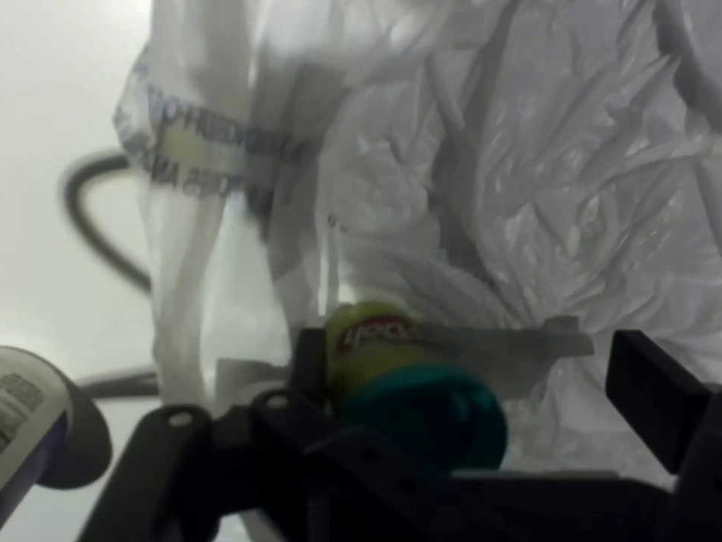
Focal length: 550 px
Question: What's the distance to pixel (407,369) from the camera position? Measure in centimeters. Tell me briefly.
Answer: Pixel (407,369) is at a depth of 14.1 cm.

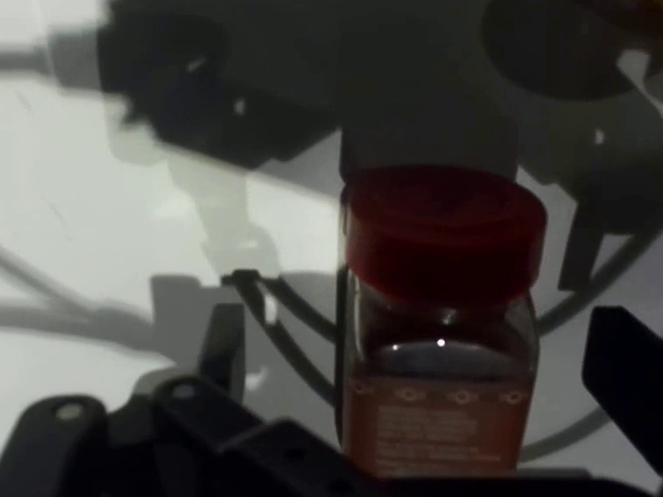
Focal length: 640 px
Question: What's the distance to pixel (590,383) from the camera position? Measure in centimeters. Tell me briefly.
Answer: Pixel (590,383) is at a depth of 16.3 cm.

